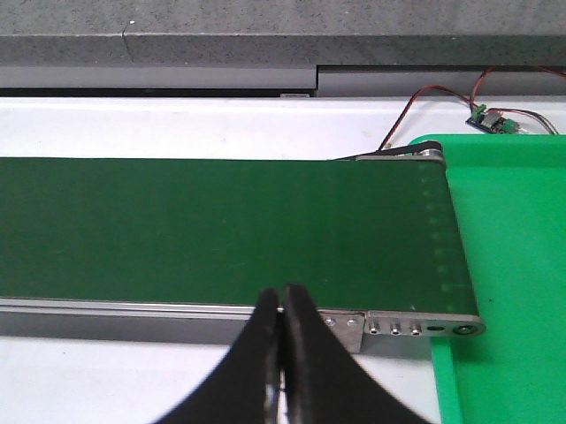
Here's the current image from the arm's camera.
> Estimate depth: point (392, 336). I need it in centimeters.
36.0
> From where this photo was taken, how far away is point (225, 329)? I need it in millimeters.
338
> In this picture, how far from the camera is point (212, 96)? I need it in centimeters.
58.3
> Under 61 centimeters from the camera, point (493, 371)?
Yep
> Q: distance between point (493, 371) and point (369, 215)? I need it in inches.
5.9
